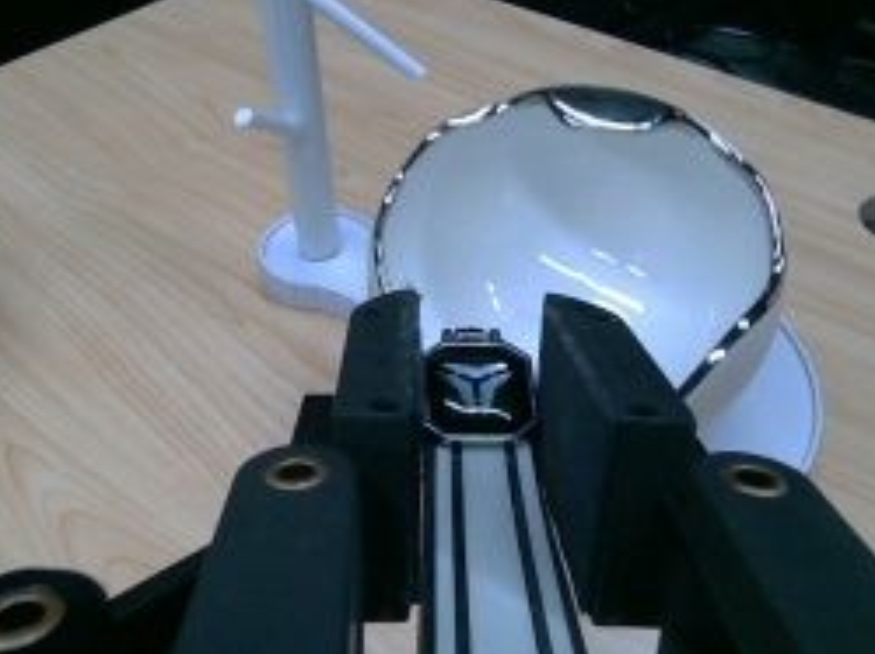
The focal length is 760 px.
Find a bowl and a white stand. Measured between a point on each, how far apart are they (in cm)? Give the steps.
Bowl: at (572, 194), depth ≈ 30.4 cm
White stand: at (313, 246), depth ≈ 35.5 cm
Difference across the image ≈ 11.1 cm
Depth difference = 35.5 − 30.4 = 5.1 cm
Straight-line distance = √(difference across the image² + depth difference²) = √(11.1² + 5.1²) = 12.2 cm
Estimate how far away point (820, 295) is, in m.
0.35
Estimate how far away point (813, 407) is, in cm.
29.1
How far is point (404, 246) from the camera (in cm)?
28.3
